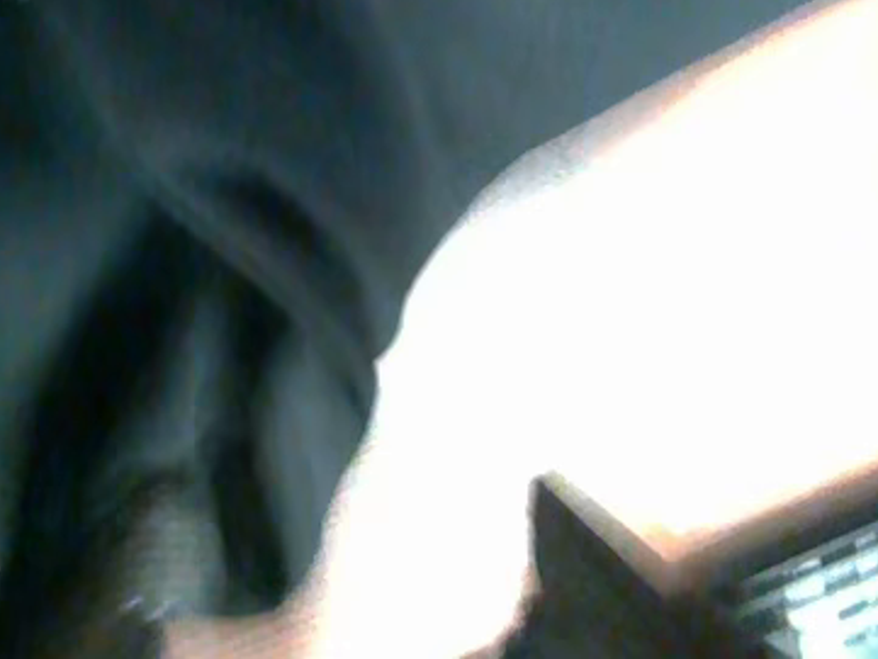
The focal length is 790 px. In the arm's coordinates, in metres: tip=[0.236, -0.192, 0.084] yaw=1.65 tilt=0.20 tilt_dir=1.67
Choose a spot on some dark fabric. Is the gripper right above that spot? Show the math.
Dark fabric: at (169, 156)
Going straight down, the gripper lands at: (273, 198)
Offset right in the picture ≈ -0.021 m
Offset up in the picture ≈ 0.012 m
Picture right, in the arm's axes = (cos(yaw), sin(yaw)) = (cos(1.65), sin(1.65)) = (-0.079, 0.997)
Picture up, in the arm's axes = (-sin(yaw), cos(yaw)) = (-0.997, -0.079)
Move = offset right * picture right + offset up * picture up = -0.021 * (-0.079, 0.997) + 0.012 * (-0.997, -0.079) = (-0.010, -0.022) m
Target = tip + move = (0.236, -0.192) + (-0.010, -0.022) = (0.226, -0.214) m
Length of the move = sqrt((-0.010)^2 + (-0.022)^2) = 0.024 m
Lined up (within 0.02 m)? 0.024 >= 0.02, so no
